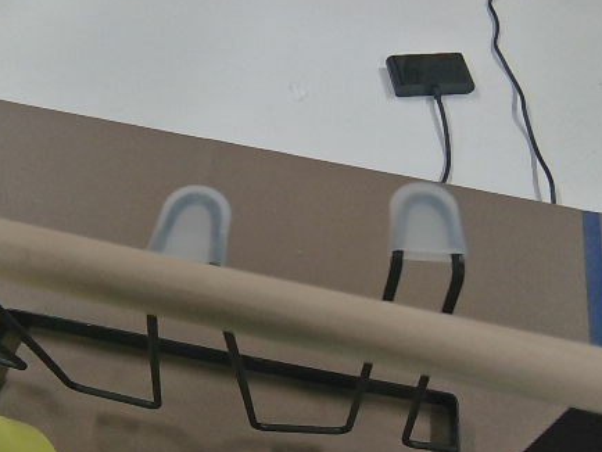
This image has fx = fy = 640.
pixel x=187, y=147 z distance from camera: 16 in
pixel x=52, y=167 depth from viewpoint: 15 in
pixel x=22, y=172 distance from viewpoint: 15 in
